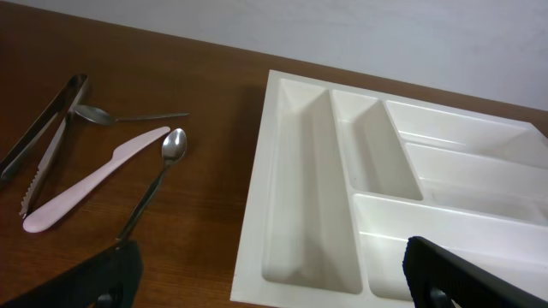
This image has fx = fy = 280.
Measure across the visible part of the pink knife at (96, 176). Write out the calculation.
Physical size ≈ 16.2 cm
Edges: (26, 230), (161, 127)
Size in pixels = √((161 - 26)² + (230 - 127)²) = 170 px
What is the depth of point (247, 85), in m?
0.470
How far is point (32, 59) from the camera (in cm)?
40.7
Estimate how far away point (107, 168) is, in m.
0.282
